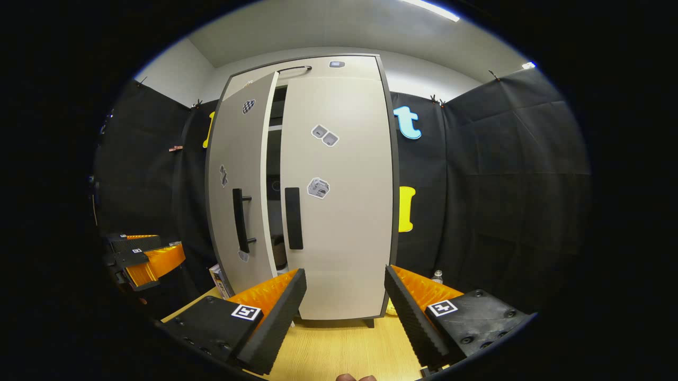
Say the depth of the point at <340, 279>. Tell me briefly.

The camera is separated from the point at <340, 279> by 395mm.

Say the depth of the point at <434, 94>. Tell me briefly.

The camera is separated from the point at <434, 94> by 1082mm.

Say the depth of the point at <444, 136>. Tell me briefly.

The camera is separated from the point at <444, 136> by 1081mm.

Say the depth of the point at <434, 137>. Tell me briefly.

The camera is separated from the point at <434, 137> by 1074mm.

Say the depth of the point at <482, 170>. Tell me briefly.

The camera is separated from the point at <482, 170> by 741mm.

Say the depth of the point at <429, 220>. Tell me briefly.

The camera is separated from the point at <429, 220> by 1079mm.

